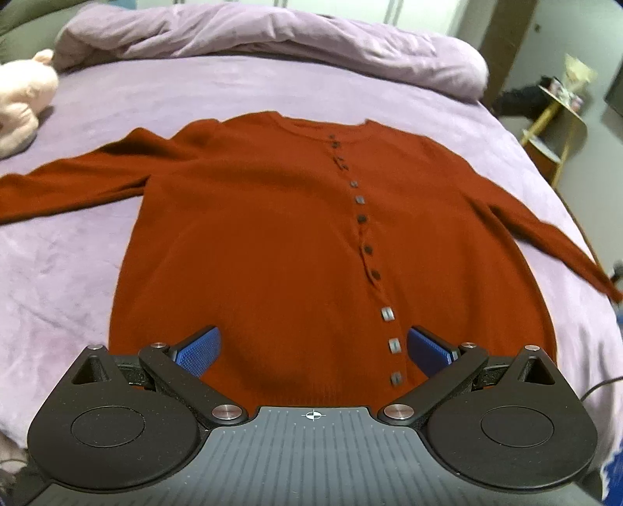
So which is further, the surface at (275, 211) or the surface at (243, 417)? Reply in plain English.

the surface at (275, 211)

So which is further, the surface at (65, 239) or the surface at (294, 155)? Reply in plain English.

the surface at (294, 155)

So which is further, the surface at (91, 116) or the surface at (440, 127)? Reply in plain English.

the surface at (440, 127)

